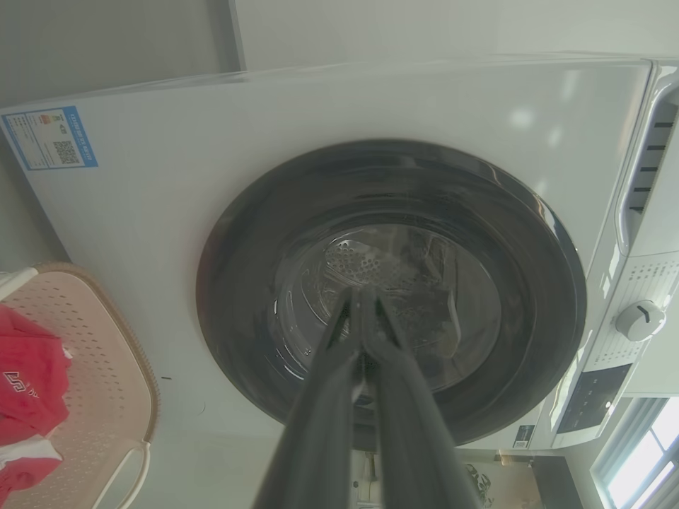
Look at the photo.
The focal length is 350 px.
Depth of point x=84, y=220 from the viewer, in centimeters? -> 47.5
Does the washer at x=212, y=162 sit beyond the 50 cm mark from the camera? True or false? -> false
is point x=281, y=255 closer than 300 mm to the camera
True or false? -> false
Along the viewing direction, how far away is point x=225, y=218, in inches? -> 15.6
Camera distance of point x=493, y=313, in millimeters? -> 422
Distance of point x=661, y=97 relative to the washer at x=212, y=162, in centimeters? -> 45.3
